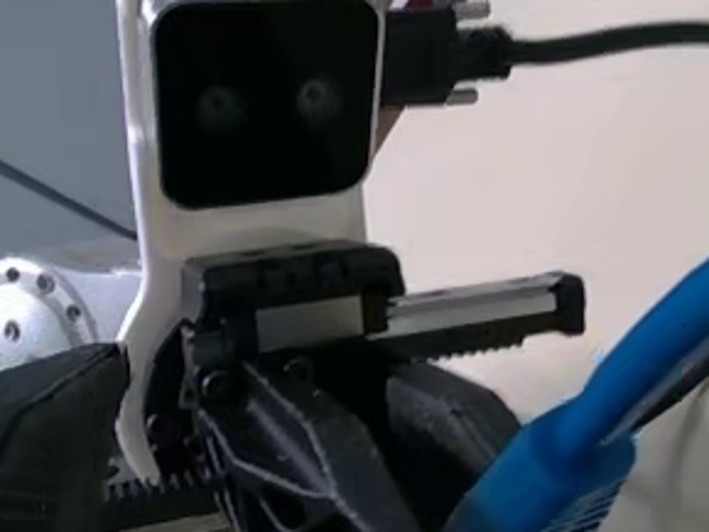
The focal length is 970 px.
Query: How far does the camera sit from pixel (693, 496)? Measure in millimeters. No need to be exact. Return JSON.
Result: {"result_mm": 250}
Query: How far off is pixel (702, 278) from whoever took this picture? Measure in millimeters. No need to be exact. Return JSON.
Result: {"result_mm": 83}
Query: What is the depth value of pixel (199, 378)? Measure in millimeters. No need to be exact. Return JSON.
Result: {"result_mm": 164}
